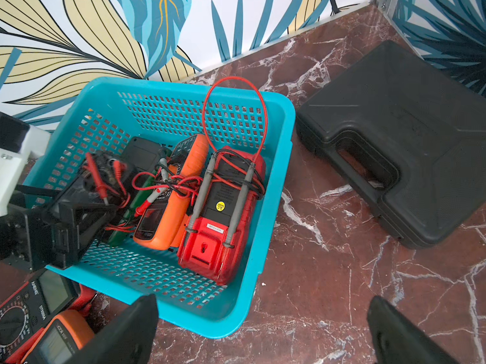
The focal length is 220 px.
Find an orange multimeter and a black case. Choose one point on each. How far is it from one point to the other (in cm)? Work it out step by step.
Orange multimeter: at (159, 232), depth ≈ 28.0 cm
Black case: at (439, 144), depth ≈ 26.3 cm
Offset in the image plane ≈ 36.2 cm
Depth offset = 28.0 − 26.3 = 1.7 cm
Distance = √(offset in the image plane² + depth offset²) = √(36.2² + 1.7²) = 36.2 cm
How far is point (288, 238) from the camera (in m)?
0.321
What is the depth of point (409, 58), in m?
0.312
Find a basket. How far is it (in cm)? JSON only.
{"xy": [120, 109], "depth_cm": 38.9}
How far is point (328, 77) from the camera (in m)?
0.408
